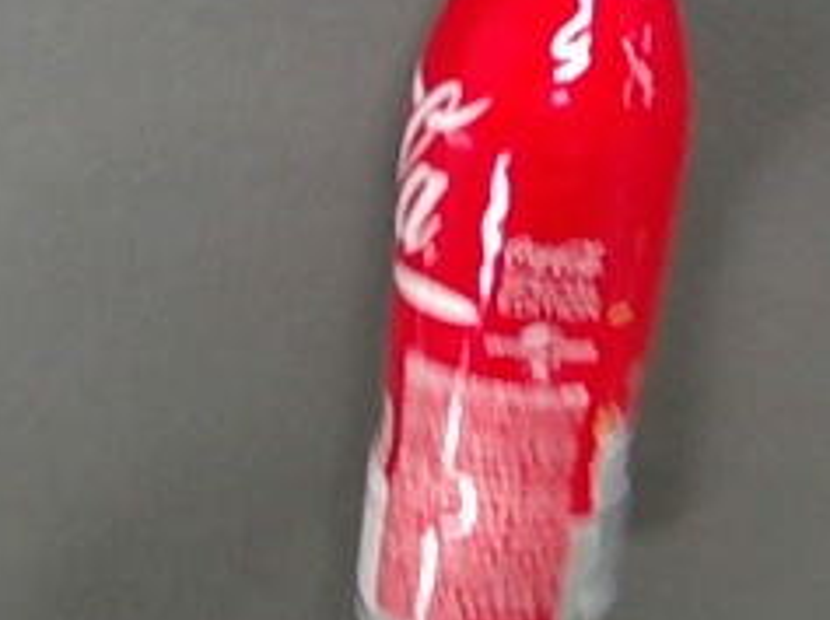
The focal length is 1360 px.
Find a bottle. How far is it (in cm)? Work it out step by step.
Pixel: (544, 148)
Endpoints: (399, 153), (676, 198)
Span in the image = sqrt((676 - 399)^2 + (198 - 153)^2) = 281 px
Actual span: about 4.7 cm
Depth = focal length * actual span / span in the image = 1360 * 4.7 / 281 = 22.7 cm
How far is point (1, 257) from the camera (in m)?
0.266
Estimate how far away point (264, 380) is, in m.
0.278
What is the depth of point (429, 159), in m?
0.222
